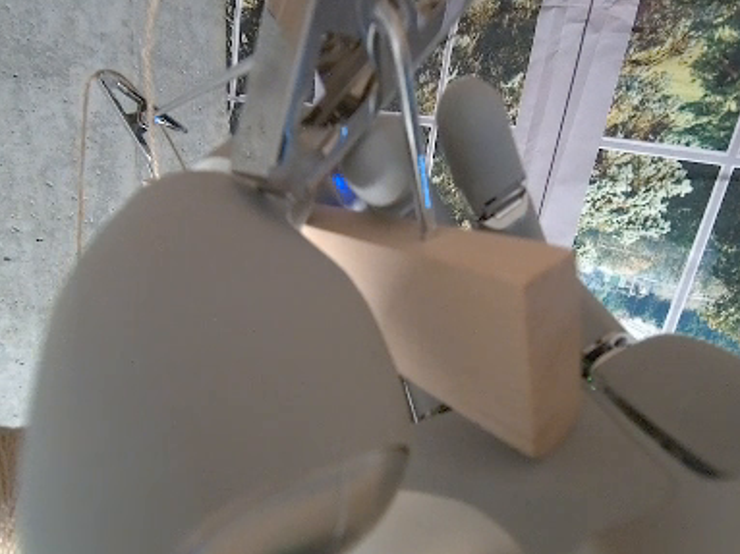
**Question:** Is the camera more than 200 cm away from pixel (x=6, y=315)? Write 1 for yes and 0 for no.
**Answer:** 0

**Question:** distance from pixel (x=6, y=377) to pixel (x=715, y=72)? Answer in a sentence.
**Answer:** Going straight from pixel (x=6, y=377) to pixel (x=715, y=72) covers 114.0 cm.

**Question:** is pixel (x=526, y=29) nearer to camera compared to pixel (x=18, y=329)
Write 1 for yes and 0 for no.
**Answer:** 1

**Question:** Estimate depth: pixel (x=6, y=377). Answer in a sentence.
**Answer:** Pixel (x=6, y=377) has a depth from the camera of 81.0 cm.

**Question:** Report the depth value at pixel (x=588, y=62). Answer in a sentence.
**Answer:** Looking through the camera, pixel (x=588, y=62) is about 47.8 cm away.

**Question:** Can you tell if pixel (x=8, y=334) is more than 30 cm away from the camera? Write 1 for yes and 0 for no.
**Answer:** 1

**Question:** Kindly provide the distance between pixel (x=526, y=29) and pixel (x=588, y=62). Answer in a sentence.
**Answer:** The actual distance between pixel (x=526, y=29) and pixel (x=588, y=62) is close to 8.6 cm.

